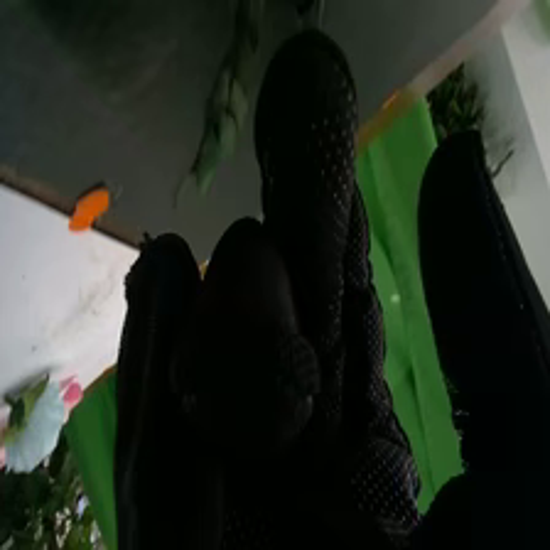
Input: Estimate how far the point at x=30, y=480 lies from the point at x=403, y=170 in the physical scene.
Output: 10.5 feet.
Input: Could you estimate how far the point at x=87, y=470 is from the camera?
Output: 4.1 feet.
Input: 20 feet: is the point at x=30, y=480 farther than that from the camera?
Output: No.
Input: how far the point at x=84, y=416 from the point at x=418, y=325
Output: 5.1 feet.
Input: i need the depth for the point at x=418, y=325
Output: 4.3 feet.
